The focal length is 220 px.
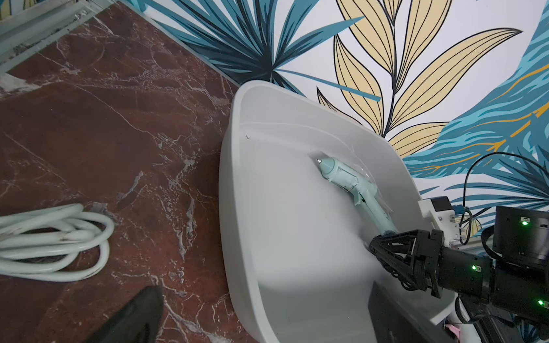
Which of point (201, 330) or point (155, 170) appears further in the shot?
point (155, 170)

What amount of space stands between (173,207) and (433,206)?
0.417 meters

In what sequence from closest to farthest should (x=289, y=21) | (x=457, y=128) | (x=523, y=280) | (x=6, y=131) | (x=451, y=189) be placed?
1. (x=6, y=131)
2. (x=523, y=280)
3. (x=289, y=21)
4. (x=457, y=128)
5. (x=451, y=189)

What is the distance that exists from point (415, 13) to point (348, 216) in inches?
13.22

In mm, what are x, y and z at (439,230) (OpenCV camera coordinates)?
(267, 89, 368)

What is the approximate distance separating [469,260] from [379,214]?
5.57 inches

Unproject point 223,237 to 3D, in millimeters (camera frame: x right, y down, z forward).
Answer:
(-54, 64, 227)

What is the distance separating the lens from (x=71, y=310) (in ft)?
0.564

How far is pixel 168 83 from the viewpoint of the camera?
1.059ft

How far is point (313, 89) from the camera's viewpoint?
1.471ft

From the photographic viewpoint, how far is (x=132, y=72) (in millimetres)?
293

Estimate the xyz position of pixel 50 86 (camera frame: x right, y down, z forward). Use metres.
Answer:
(-0.242, -0.086, 0.226)

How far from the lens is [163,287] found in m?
0.217

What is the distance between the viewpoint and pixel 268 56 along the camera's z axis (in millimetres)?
408

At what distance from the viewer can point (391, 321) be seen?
83 mm

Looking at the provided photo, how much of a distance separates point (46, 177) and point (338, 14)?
422 millimetres

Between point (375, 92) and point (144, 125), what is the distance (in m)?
0.413

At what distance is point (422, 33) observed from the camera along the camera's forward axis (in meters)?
0.361

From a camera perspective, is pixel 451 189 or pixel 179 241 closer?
pixel 179 241

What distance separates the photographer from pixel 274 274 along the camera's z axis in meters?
0.293

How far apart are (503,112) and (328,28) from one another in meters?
0.385

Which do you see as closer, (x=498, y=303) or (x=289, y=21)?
(x=498, y=303)

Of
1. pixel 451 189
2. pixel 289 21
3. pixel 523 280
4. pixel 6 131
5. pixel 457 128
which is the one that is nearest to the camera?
pixel 6 131
